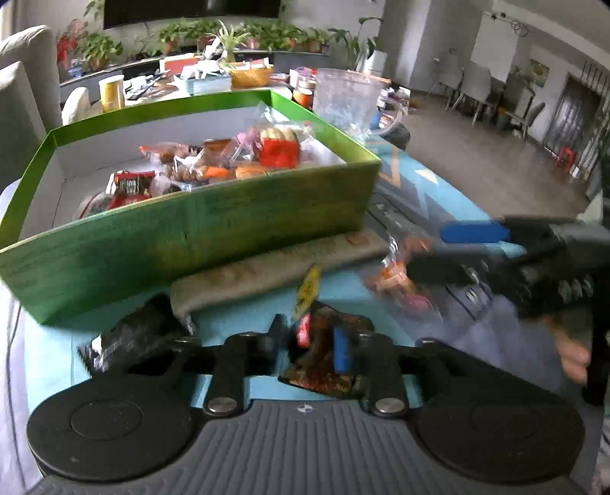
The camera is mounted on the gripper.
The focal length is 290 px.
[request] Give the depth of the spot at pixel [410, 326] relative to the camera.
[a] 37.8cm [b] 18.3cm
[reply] [b]
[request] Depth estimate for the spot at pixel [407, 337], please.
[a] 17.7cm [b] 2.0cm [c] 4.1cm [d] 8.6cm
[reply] [a]
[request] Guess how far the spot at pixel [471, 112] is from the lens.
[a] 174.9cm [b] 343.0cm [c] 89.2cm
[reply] [b]
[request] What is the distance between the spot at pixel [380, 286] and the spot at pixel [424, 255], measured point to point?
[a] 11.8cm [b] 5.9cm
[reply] [b]
